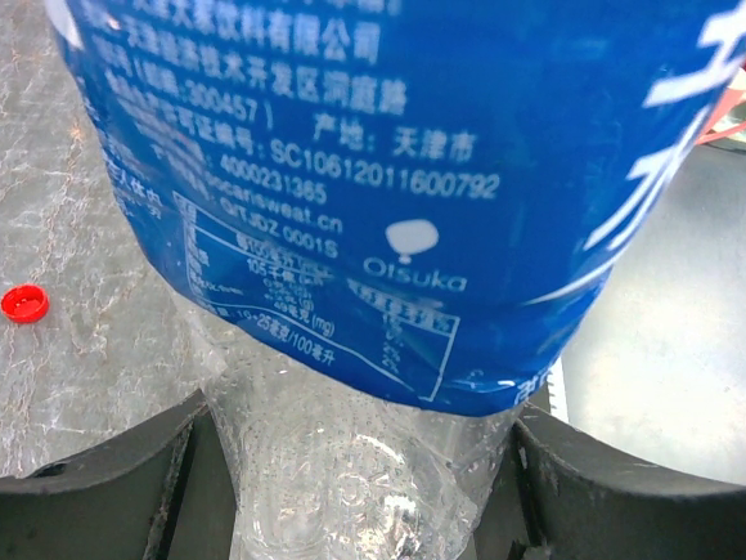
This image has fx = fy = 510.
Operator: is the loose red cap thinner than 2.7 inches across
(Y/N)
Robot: Y.
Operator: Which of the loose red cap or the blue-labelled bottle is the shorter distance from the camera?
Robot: The blue-labelled bottle.
